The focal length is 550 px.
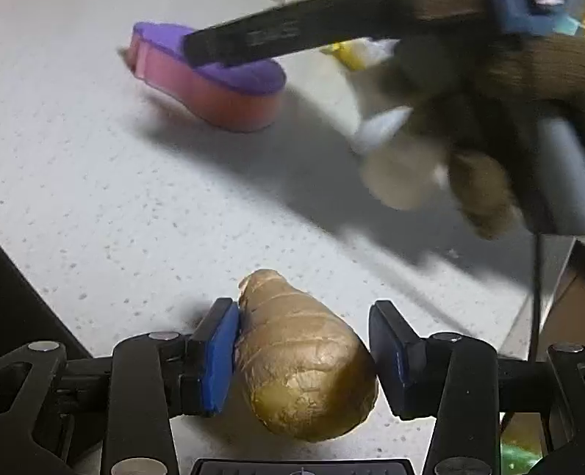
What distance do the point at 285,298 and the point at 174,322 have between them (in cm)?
6.7

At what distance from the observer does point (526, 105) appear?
8.56 inches

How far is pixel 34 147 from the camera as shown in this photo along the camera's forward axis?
0.811ft

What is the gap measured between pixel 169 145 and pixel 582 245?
0.395 m

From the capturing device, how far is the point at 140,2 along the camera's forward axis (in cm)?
45.8

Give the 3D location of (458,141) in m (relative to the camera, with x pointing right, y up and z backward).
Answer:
(0.077, 0.043, -0.244)

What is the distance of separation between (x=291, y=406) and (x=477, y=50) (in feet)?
0.533

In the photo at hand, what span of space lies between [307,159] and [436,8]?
0.142 m

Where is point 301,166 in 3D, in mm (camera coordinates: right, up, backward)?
(5, 41, -315)

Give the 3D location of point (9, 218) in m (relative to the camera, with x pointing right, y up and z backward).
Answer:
(-0.116, 0.005, -0.205)

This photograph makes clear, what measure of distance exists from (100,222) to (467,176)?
16.4 cm

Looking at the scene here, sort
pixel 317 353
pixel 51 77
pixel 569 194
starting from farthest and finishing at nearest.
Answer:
pixel 51 77, pixel 569 194, pixel 317 353

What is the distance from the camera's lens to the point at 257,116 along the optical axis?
32.3cm

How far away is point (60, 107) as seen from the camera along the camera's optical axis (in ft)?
0.931

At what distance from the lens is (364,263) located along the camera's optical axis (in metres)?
0.262

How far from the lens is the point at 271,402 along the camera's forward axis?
0.399ft

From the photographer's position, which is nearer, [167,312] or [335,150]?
[167,312]

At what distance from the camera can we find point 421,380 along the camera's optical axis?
10.3 cm

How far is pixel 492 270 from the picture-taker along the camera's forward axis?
0.291 metres

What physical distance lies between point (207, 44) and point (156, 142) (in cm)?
6.3

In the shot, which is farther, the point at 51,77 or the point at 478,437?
the point at 51,77

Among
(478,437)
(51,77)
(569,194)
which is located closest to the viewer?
(478,437)

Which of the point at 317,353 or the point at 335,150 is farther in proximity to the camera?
the point at 335,150
